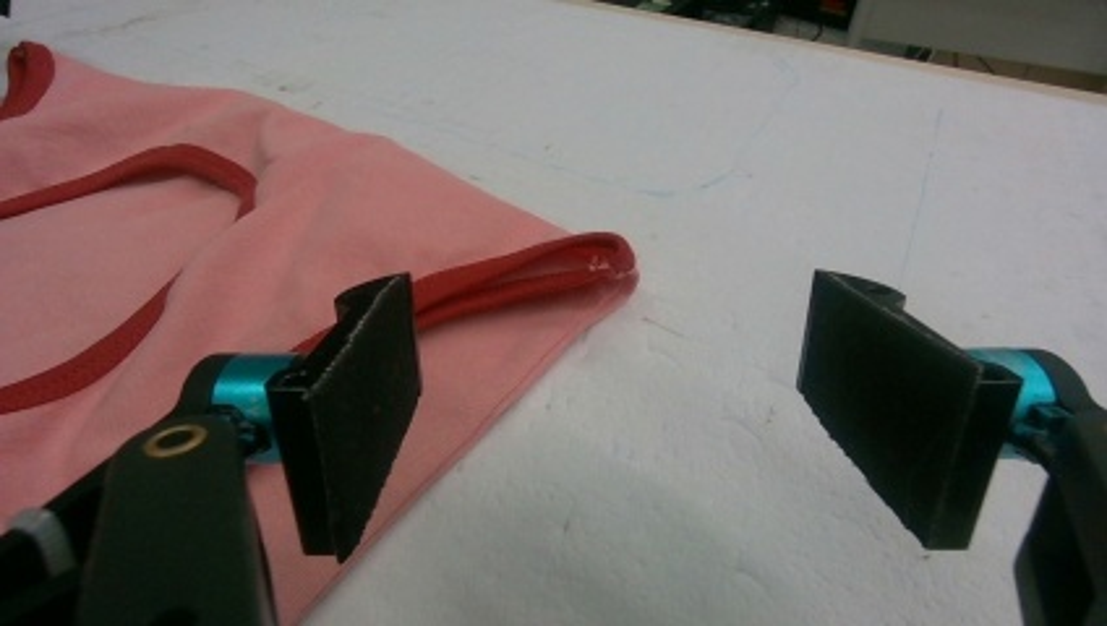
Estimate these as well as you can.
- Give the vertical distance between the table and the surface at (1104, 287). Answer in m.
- 0.000 m
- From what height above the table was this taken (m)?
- 0.121 m
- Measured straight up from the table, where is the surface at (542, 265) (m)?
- 0.017 m
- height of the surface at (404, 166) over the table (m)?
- 0.017 m
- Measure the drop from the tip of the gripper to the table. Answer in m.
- 0.039 m
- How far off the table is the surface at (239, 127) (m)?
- 0.018 m
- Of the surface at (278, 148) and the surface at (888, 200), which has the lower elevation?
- the surface at (888, 200)
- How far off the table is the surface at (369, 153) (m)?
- 0.019 m
